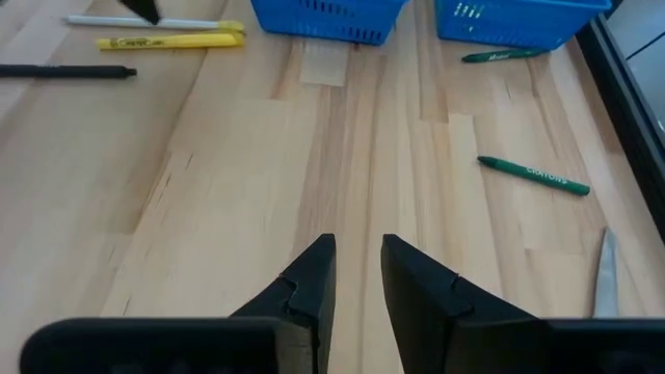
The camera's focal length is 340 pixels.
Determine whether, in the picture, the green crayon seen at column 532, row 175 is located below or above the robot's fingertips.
above

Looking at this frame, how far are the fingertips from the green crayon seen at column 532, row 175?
0.224 metres

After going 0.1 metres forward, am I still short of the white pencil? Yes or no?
yes

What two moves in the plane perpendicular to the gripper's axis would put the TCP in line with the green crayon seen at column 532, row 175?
0.152 metres to the right; 0.029 metres down

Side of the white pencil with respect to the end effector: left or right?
left

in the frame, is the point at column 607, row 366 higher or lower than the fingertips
lower

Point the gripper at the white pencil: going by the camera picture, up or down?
up

